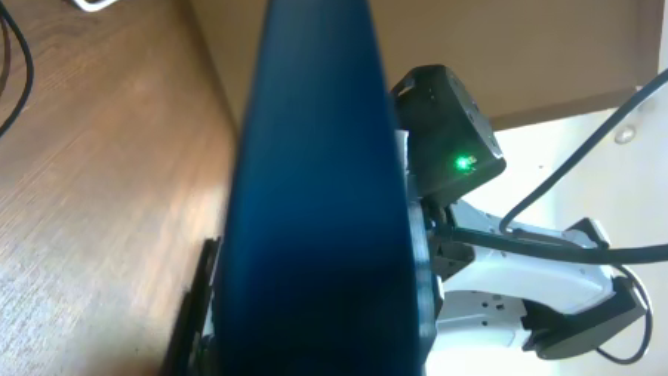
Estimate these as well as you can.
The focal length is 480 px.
How far back from the lens is the point at (610,173)? (Unit: inches) Just the number.
117.7
Please report the distance between the lens and the point at (171,225). (Unit: inches) Just the number.
22.1
How far into the scene is the point at (117,67), counting from the camera? (Unit: inches) Just the number.
20.3
Need to know the nearer one: the point at (664,104) or the point at (433,156).
point at (433,156)
Am I right that the point at (132,253) is closer to the camera than the point at (646,156), or not?
yes
